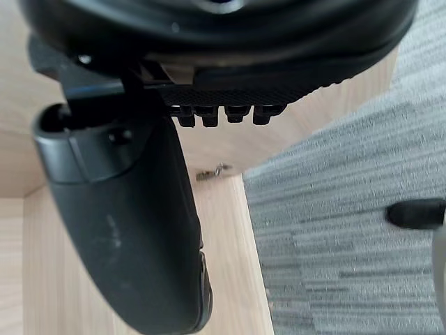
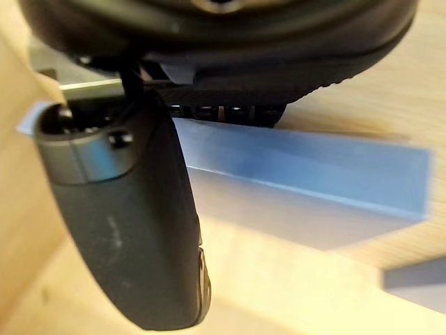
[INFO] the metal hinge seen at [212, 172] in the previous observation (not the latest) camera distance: 569 mm.
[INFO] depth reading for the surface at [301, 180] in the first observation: 608 mm.
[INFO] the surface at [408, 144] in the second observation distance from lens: 126 mm.
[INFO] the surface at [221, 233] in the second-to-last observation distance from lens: 646 mm.
